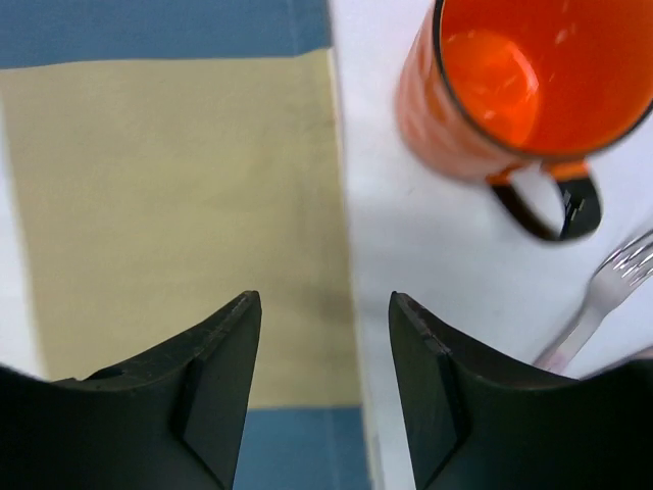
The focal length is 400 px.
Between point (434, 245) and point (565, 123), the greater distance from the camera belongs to point (434, 245).
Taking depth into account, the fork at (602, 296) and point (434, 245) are 103 mm apart.
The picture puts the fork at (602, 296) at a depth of 228 mm.
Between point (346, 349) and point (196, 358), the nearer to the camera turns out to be point (196, 358).
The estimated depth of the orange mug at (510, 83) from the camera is 211 mm.
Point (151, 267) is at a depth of 221 mm.
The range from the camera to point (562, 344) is 229 mm.
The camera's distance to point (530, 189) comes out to 224 mm.
